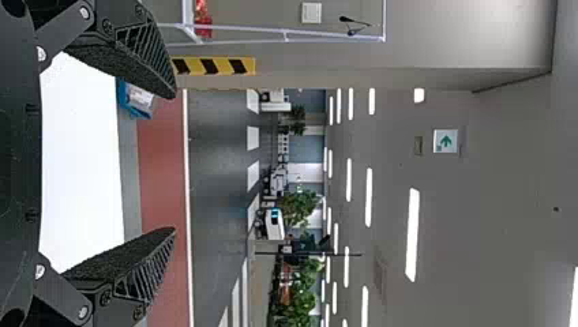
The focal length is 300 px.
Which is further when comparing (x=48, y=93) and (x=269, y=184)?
(x=269, y=184)

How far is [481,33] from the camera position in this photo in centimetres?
185.2

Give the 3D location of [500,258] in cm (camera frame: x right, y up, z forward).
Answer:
(167.7, -76.1, 231.5)

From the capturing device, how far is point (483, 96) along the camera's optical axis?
2.543 m

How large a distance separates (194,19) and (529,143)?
2352mm

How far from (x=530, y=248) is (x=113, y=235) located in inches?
100.03

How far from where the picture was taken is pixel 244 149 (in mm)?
6274

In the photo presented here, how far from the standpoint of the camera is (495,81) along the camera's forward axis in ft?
7.132

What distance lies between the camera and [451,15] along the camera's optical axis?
72.88 inches

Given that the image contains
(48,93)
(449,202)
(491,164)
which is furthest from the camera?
(449,202)

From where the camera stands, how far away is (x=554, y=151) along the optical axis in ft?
6.049

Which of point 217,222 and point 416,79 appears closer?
point 416,79

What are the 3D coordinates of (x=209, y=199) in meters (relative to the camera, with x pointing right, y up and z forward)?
(-1.030, -0.482, 3.808)

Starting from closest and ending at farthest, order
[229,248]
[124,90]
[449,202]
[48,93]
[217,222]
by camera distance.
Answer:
[48,93], [124,90], [449,202], [217,222], [229,248]

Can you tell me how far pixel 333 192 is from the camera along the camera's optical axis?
1033.3 cm

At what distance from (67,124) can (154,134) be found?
2.156m

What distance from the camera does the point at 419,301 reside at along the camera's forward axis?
3779 millimetres

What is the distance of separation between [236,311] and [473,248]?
424.2cm

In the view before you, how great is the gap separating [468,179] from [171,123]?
2792 mm

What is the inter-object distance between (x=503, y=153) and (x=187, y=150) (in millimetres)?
2825

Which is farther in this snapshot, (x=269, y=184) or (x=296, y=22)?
(x=269, y=184)

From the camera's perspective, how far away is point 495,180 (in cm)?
238.2

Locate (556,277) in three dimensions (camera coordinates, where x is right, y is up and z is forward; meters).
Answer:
(1.665, -0.717, 1.822)
